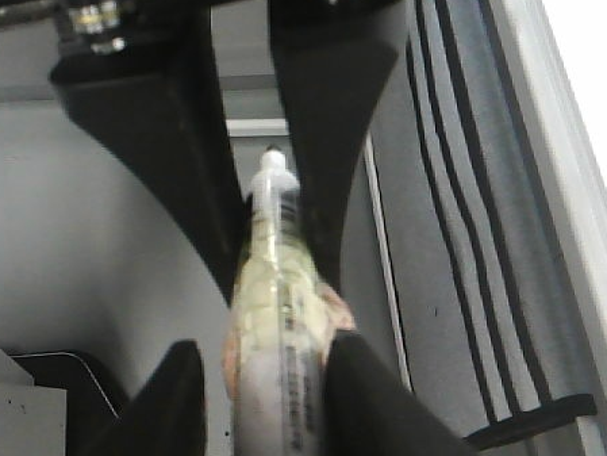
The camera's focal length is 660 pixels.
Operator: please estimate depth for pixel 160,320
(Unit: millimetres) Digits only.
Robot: 1106
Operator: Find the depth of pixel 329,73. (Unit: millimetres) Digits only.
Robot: 107
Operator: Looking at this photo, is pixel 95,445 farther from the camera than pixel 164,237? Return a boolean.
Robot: False
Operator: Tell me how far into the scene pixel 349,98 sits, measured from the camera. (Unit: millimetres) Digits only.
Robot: 112
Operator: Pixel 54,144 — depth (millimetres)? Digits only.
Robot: 1213
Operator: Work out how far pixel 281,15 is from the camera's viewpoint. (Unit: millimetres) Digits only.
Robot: 102
